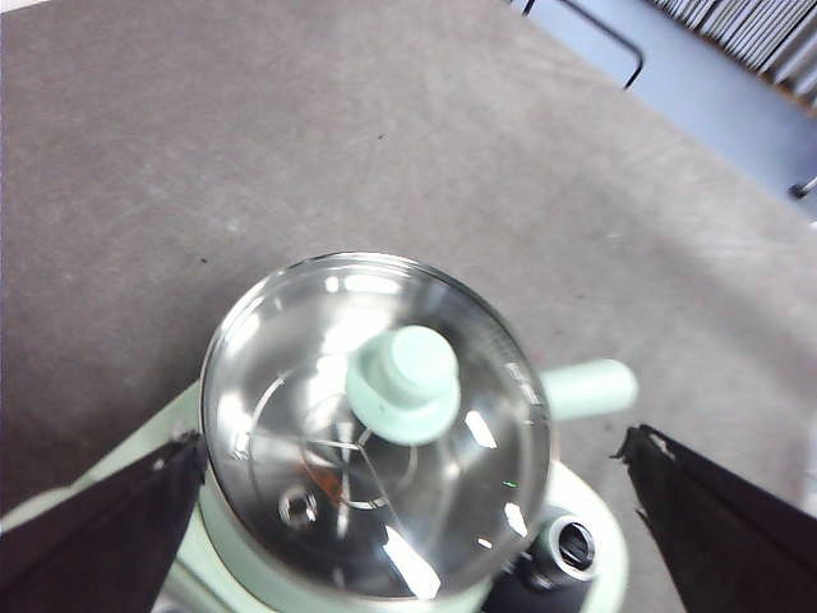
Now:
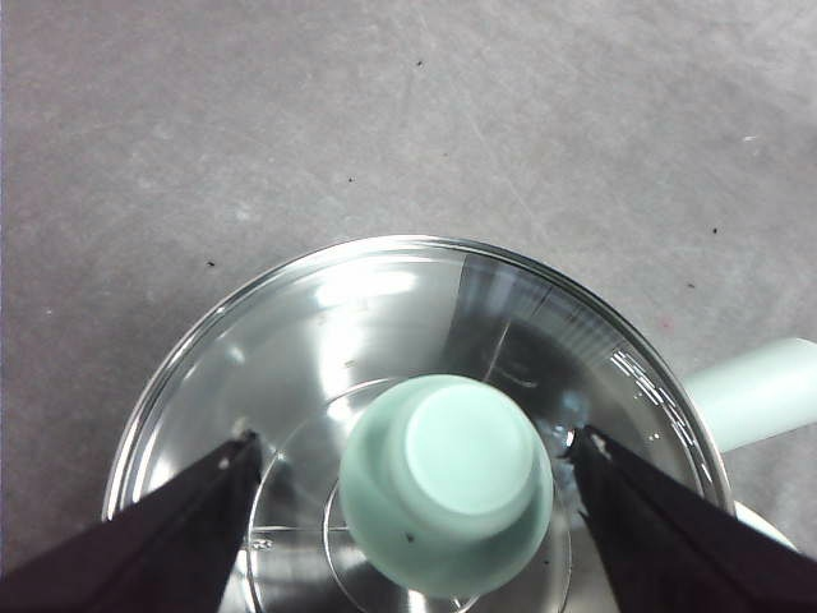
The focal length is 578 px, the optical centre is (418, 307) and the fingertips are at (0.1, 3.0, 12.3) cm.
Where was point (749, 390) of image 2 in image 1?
[577, 384]
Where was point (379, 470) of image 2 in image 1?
[369, 372]
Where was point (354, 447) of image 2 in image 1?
[352, 363]
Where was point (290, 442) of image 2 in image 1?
[286, 377]
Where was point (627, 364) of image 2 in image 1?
[505, 354]
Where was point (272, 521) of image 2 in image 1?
[270, 422]
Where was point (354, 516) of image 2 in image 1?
[349, 398]
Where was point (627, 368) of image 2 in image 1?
[505, 356]
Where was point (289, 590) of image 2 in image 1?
[273, 469]
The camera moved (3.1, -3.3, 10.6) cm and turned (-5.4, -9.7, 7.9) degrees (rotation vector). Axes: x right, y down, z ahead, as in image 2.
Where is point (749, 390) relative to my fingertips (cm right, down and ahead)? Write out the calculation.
In image 1: (577, 384)
Lens distortion: small
With the camera's turn undone = (577, 384) rotated by (5.4, 9.7, -7.9) degrees = (693, 301)
Parallax in y = 301 - 390 = -89 px
Pixels from centre = 301 - 307 = -6 px
Depth = (focal length · move down - pixels from centre · move ahead) / parallax = (578 · (-3.3) - (-6) · 10.6) / (-89) = (-1907.4 - (-63.6)) / (-89) = -1843.8 / (-89) = 20.7 cm
Right of the camera = (x - centre x) · depth / focal length = (749 - 418) · 20.7 / 578 = 11.9 cm
Down from the camera = (y - centre y) · depth / focal length = (390 - 307) · 20.7 / 578 = 3.0 cm
From the fingertips = (right, down, depth) - fingertips = (11.9, 3.0, 20.7) - (0.1, 3.0, 12.3) = (11.8, 0.0, 8.4) cm
Is that point where the fingertips would close? no
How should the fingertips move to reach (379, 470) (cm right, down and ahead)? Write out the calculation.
In image 1: (369, 372)
Lens distortion: small
With the camera's turn undone = (369, 372) rotated by (5.4, 9.7, -7.9) degrees = (472, 317)
Parallax in y = 317 - 470 = -153 px
Pixels from centre = 317 - 307 = 10 px
Depth = (focal length · move down - pixels from centre · move ahead) / parallax = (578 · (-3.3) - 10 · 10.6) / (-153) = (-1907.4 - 106) / (-153) = -2013.4 / (-153) = 13.2 cm
Right of the camera = (x - centre x) · depth / focal length = (379 - 418) · 13.2 / 578 = -0.9 cm
Down from the camera = (y - centre y) · depth / focal length = (470 - 307) · 13.2 / 578 = 3.7 cm
From the fingertips = (right, down, depth) - fingertips = (-0.9, 3.7, 13.2) - (0.1, 3.0, 12.3) = (-1.0, 0.7, 0.9) cm
Is that point where the fingertips would close? maybe
